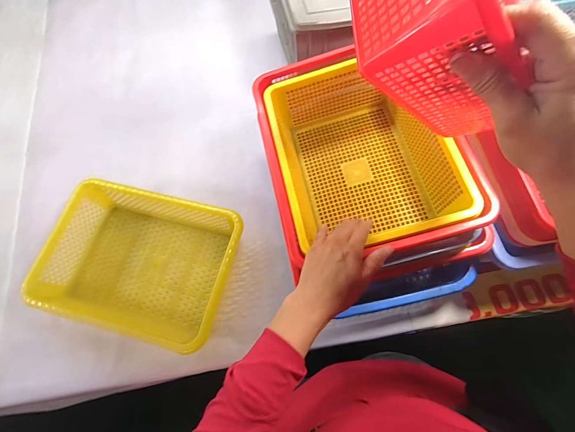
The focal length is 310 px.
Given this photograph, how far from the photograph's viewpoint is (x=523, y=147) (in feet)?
0.656

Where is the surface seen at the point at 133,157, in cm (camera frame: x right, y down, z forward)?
(-37.0, -14.0, 73.7)

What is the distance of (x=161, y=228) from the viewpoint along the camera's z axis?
678mm

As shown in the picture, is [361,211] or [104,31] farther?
[104,31]

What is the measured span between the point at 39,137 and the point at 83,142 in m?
0.132

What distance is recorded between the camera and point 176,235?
2.198ft

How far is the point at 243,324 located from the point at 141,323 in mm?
199

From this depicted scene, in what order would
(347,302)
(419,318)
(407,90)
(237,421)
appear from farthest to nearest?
(419,318)
(347,302)
(237,421)
(407,90)

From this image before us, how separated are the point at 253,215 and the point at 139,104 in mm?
444

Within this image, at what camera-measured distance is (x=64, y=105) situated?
2.637 ft

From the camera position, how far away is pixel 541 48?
0.171 m

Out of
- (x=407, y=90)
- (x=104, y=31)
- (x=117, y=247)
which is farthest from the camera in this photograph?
(x=104, y=31)

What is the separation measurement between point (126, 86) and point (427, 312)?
2.992ft

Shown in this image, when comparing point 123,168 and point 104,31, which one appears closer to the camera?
point 123,168

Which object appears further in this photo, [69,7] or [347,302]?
[69,7]

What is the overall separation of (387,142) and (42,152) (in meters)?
0.787

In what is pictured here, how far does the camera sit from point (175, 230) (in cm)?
67.4

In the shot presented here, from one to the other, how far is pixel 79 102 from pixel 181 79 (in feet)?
0.881

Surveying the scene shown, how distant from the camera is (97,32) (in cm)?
92.9

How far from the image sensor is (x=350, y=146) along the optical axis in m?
0.576

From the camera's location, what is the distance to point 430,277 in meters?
0.597

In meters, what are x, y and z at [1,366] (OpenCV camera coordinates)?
(-0.563, 0.296, 0.604)

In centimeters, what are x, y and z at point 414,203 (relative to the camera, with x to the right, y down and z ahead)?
(21.2, -2.0, 51.0)
